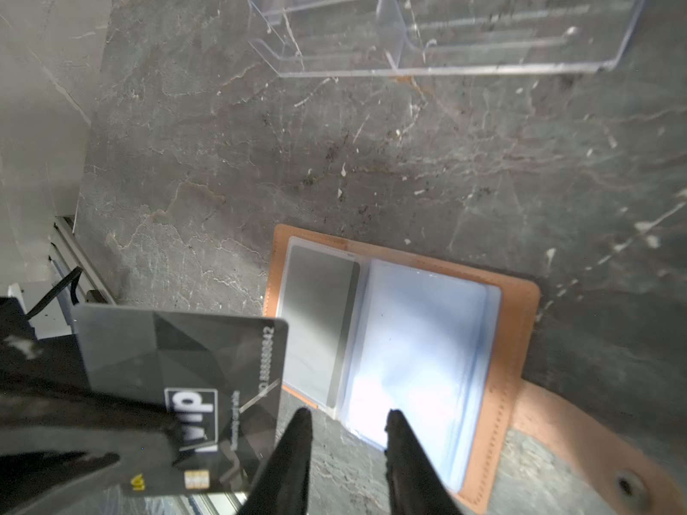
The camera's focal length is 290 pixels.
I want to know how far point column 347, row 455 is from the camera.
Approx. 17.9 cm.

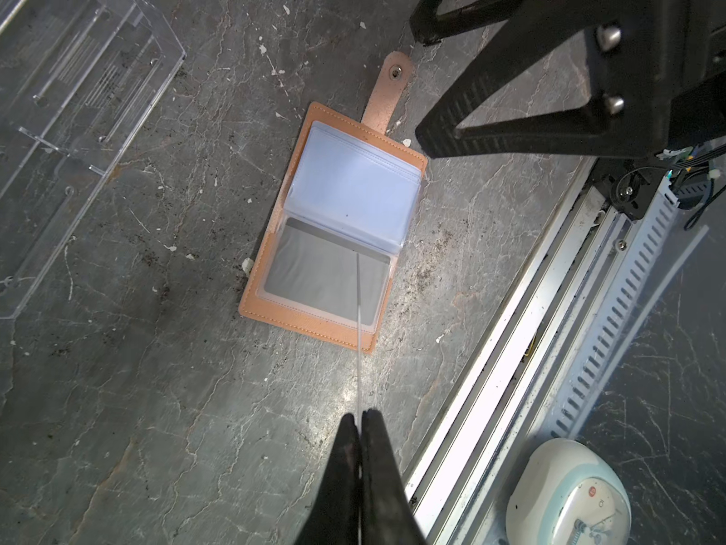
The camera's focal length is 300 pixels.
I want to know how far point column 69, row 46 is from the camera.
Approx. 19.5 cm.

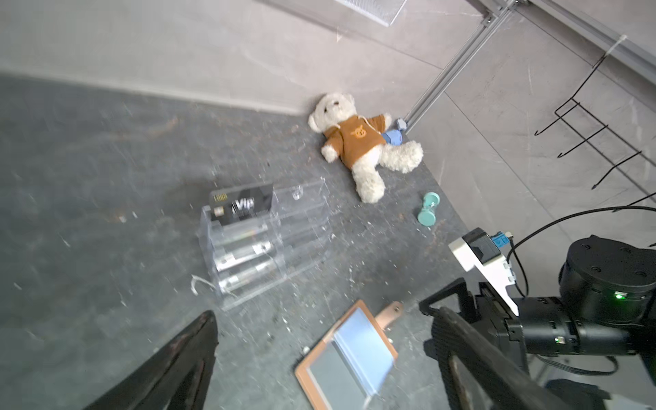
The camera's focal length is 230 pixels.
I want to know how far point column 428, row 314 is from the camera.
Approx. 36.4 cm.

